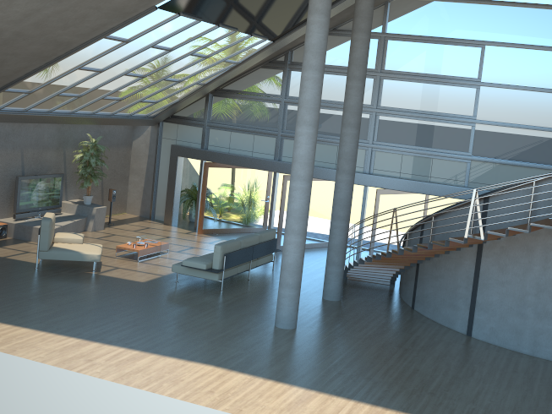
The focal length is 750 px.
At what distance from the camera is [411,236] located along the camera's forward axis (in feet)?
50.3

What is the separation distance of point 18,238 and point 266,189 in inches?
273

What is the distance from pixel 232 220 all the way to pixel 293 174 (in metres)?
8.81

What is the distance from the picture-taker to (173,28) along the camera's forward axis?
14.7m

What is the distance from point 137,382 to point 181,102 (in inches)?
453

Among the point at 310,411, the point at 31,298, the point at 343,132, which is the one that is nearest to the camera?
the point at 310,411

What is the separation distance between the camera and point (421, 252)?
1335cm

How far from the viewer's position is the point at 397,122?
1819 centimetres

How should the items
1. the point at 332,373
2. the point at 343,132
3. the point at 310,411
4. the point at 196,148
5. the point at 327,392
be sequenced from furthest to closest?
1. the point at 196,148
2. the point at 343,132
3. the point at 332,373
4. the point at 327,392
5. the point at 310,411

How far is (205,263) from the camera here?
48.5ft

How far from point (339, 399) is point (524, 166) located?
31.0ft

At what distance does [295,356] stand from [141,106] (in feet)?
33.5

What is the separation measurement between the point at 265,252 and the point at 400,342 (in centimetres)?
471

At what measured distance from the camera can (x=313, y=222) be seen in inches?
789

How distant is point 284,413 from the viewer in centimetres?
944

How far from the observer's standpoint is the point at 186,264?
14880 mm

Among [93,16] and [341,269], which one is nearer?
[93,16]

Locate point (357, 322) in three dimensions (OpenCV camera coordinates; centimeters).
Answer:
(149, 209, 1366)

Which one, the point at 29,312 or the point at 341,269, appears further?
the point at 341,269

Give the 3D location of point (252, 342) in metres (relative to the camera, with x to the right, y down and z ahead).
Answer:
(-0.36, 2.14, 12.03)

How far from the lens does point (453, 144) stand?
17728 mm

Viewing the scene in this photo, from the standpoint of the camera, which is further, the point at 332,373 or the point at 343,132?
the point at 343,132

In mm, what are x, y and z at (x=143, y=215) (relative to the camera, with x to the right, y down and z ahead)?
(-3882, 249, 22463)
